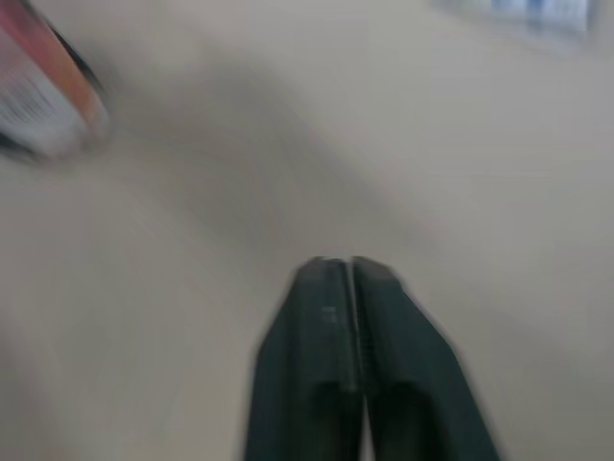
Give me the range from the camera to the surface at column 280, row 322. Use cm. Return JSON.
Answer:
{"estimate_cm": 6.9}
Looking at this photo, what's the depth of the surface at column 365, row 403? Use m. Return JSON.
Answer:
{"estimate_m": 0.061}
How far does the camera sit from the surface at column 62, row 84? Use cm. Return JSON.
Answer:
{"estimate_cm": 20.0}
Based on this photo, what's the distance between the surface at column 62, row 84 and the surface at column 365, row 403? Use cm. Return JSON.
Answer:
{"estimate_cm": 22.4}
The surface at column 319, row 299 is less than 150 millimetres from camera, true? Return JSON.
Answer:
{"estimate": true}
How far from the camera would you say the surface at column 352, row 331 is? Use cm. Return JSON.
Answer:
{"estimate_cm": 6.6}
